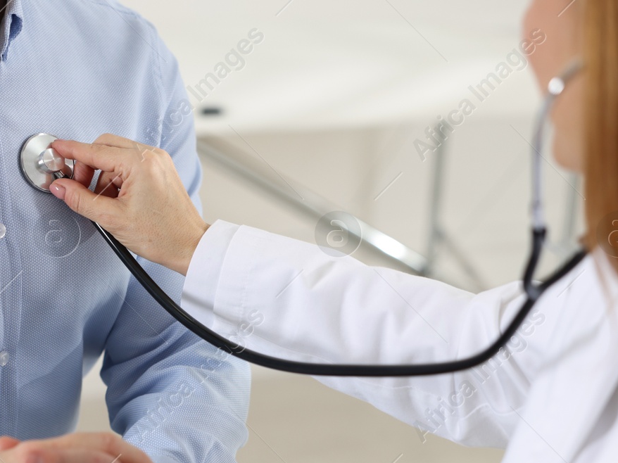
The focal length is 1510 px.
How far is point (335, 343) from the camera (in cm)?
109.7
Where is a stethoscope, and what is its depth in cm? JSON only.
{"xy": [56, 169], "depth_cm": 114.0}
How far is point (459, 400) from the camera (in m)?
1.072
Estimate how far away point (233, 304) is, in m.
1.120
